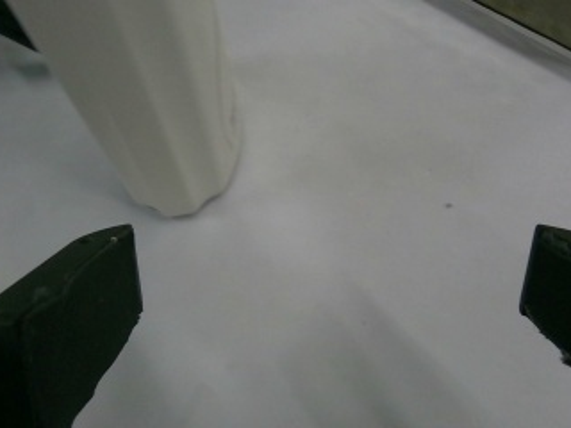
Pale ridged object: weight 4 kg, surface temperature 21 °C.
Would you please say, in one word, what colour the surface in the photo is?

White

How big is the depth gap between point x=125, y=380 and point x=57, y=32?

Around 3 cm, I think.

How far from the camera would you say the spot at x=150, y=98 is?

It's 12 cm away.

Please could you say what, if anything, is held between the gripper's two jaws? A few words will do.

Nothing is held

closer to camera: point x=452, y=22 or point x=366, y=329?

point x=366, y=329

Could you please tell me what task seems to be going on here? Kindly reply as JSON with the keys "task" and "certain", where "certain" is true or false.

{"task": "possibly moving the open gripper near a ridged object to pick it up", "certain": false}

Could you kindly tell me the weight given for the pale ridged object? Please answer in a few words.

4 kg

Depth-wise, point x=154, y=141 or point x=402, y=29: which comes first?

point x=154, y=141

